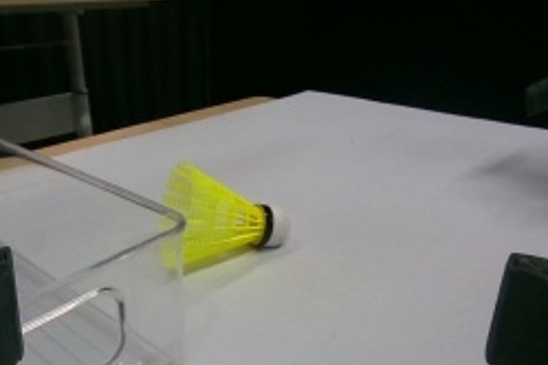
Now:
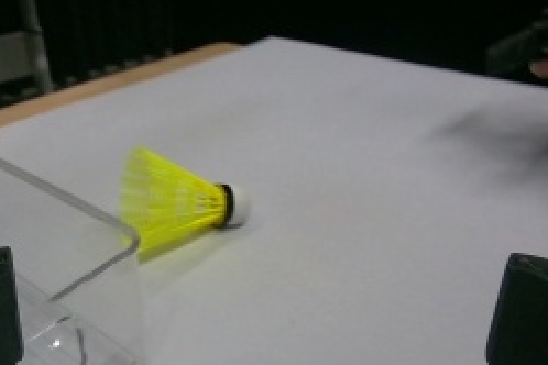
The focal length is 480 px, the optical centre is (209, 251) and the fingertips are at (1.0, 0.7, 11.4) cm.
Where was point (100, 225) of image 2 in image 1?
[145, 213]
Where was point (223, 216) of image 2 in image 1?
[262, 235]
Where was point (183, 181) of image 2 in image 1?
[224, 197]
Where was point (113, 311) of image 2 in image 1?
[151, 315]
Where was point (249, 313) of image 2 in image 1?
[288, 326]
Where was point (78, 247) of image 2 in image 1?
[120, 242]
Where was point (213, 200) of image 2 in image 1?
[252, 217]
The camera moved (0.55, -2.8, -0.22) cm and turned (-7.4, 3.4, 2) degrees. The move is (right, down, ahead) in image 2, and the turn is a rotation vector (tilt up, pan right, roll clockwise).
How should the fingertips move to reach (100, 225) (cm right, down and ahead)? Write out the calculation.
Match in image 1: (145, 213)
Lens distortion: small
Corrected for the turn = (145, 213) rotated by (7.4, -3.4, -2) degrees = (112, 152)
Shift in y = 152 - 225 = -73 px
Pixels from centre = 152 - 251 = -99 px
Depth = (focal length × move down - pixels from centre × move ahead) / shift = (480 × (-2.8) - (-99) × (-0.22)) / (-73) = (-1344 - 21.78) / (-73) = -1365.78 / (-73) = 18.7 cm
Right of the camera = (x - centre x) × depth / focal length = (100 - 209) × 18.7 / 480 = -4.2 cm
Down from the camera = (y - centre y) × depth / focal length = (225 - 251) × 18.7 / 480 = -1.0 cm
Offset = (right, down, depth) - fingertips = (-4.2, -1.0, 18.7) - (1.0, 0.7, 11.4) = (-5.2, -1.7, 7.3) cm
Is that point where the fingertips would close? no
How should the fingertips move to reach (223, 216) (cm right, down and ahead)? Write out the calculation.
Match in image 1: (262, 235)
Lens distortion: small
Corrected for the turn = (262, 235) rotated by (7.4, -3.4, -2) degrees = (232, 171)
Shift in y = 171 - 216 = -45 px
Pixels from centre = 171 - 251 = -80 px
Depth = (focal length × move down - pixels from centre × move ahead) / shift = (480 × (-2.8) - (-80) × (-0.22)) / (-45) = (-1344 - 17.6) / (-45) = -1361.6 / (-45) = 30.3 cm
Right of the camera = (x - centre x) × depth / focal length = (223 - 209) × 30.3 / 480 = 0.9 cm
Down from the camera = (y - centre y) × depth / focal length = (216 - 251) × 30.3 / 480 = -2.2 cm
Offset = (right, down, depth) - fingertips = (0.9, -2.2, 30.3) - (1.0, 0.7, 11.4) = (-0.1, -2.9, 18.9) cm
Is that point where the fingertips would close? no
